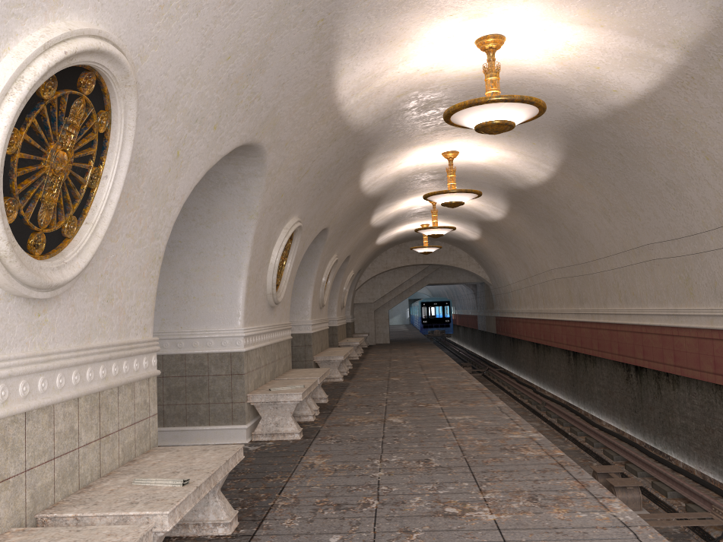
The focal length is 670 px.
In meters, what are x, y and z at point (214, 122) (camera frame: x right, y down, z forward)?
(-1.04, -1.04, 4.73)

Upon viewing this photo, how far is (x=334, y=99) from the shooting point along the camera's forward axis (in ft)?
22.0

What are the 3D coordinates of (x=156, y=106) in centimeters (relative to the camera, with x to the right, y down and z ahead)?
(-116, -94, 382)

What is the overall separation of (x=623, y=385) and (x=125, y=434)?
10147mm

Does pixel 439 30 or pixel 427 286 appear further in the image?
pixel 427 286

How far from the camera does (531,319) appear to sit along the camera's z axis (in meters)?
19.5

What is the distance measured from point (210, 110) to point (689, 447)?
8244 mm

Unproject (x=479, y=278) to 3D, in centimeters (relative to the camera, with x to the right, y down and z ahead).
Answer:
(492, 32, 2812)

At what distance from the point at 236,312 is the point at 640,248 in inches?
250

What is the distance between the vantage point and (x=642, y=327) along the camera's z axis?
10740 mm

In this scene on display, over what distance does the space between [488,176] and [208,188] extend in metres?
7.62

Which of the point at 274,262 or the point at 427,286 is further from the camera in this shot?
the point at 427,286

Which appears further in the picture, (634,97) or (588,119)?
(588,119)

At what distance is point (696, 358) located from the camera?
8867mm

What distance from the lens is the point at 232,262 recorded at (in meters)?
7.29

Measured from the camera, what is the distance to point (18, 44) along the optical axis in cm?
254

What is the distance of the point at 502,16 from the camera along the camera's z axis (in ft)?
20.2

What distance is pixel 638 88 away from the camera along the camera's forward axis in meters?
7.03

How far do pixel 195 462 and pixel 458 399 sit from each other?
654cm

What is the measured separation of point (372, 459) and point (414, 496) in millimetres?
1320

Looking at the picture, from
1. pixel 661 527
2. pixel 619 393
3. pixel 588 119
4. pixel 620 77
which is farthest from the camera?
pixel 619 393

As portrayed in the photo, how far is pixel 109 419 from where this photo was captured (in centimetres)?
384

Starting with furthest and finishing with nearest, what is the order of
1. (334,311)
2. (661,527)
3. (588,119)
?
(334,311)
(588,119)
(661,527)
